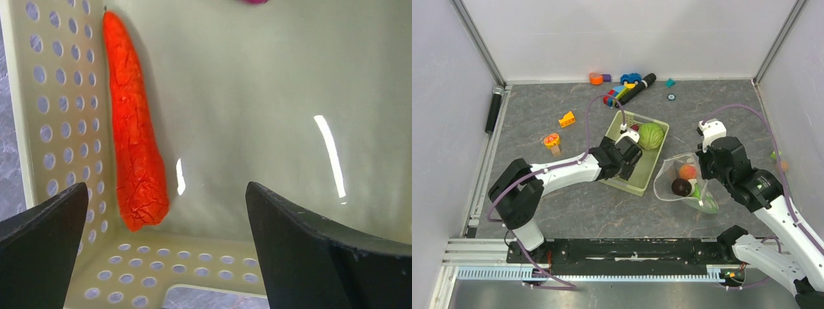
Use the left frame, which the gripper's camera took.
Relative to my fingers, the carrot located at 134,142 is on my left.
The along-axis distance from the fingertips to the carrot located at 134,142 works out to 0.036 metres.
